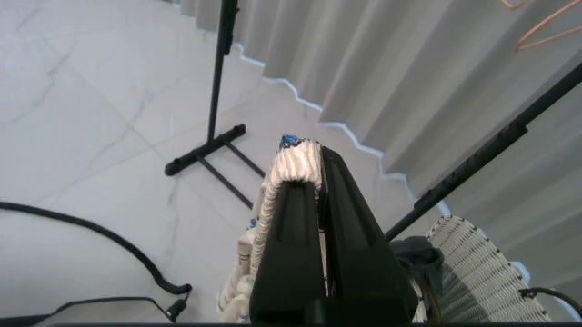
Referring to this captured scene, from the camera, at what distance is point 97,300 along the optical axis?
585 mm

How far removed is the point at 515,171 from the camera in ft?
3.525

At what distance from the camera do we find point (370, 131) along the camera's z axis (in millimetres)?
1399

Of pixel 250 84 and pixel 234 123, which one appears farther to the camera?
pixel 250 84

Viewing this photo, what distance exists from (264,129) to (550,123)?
106.5 cm

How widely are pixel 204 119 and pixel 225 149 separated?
0.190 meters

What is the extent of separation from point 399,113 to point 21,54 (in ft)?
5.358

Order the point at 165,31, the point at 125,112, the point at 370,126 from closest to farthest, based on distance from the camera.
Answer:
the point at 125,112 → the point at 370,126 → the point at 165,31

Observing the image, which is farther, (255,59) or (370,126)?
(255,59)

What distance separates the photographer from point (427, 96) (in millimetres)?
1172

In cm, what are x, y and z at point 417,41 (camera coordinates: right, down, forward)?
(48.6, -46.4, 109.4)

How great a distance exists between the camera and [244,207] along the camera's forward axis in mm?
1089

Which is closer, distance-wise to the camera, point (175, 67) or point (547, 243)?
point (547, 243)

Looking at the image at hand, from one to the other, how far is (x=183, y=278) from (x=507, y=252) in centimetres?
130.4

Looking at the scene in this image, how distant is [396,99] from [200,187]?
88.5cm

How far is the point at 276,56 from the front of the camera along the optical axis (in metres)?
1.528

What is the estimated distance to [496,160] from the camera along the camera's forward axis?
3.631 ft

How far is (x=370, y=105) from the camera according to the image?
1.362 metres

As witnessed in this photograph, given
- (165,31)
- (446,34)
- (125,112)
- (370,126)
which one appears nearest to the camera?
(446,34)

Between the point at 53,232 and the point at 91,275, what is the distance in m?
0.181

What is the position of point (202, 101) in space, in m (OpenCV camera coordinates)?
(-0.402, -0.294, 1.366)

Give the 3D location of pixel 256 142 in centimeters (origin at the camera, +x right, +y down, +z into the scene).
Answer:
(-14.1, -9.9, 131.1)

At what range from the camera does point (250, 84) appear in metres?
1.549
